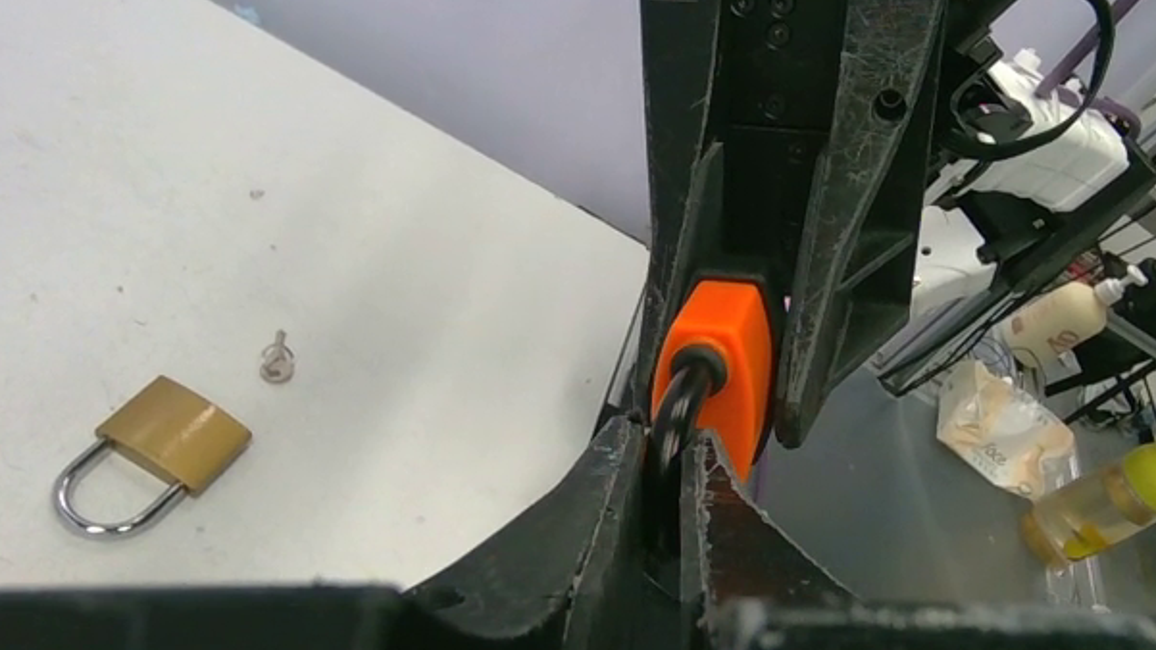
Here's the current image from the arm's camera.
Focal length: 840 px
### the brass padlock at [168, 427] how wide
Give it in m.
0.062 m

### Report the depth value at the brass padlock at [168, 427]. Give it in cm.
49.3 cm

